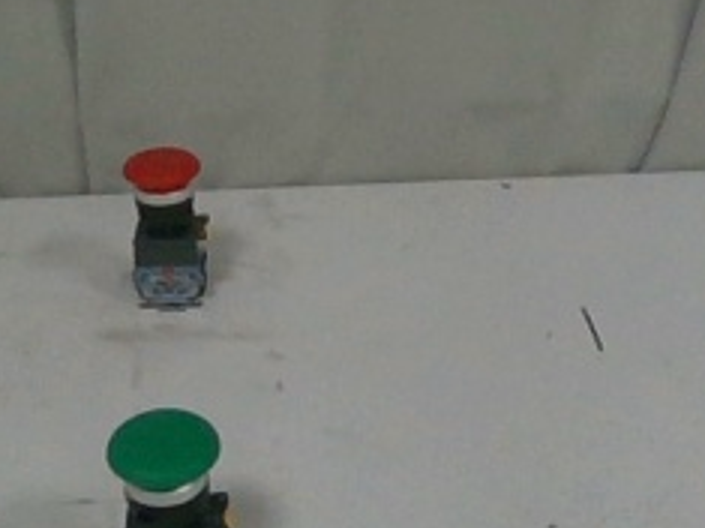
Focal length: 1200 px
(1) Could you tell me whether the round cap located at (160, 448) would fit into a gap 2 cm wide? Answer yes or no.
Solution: No
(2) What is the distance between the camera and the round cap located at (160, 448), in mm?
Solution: 401 mm
